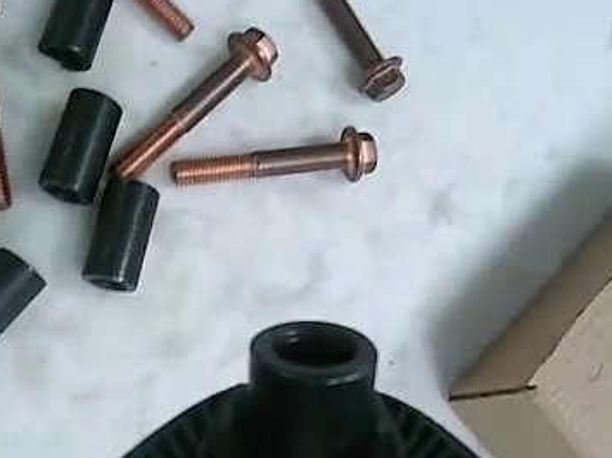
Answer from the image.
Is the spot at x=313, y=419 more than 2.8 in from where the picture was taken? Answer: Yep
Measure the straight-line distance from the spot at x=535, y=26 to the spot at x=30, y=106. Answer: 8.0 in
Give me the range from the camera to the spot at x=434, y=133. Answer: 12.0 in
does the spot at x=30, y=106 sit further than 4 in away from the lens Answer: Yep
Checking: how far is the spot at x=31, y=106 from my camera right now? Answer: 10.3 in
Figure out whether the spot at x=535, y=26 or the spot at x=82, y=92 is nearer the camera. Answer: The spot at x=82, y=92
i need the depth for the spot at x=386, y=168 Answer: 11.6 in
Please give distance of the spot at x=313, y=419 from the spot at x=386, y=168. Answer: 7.5 in
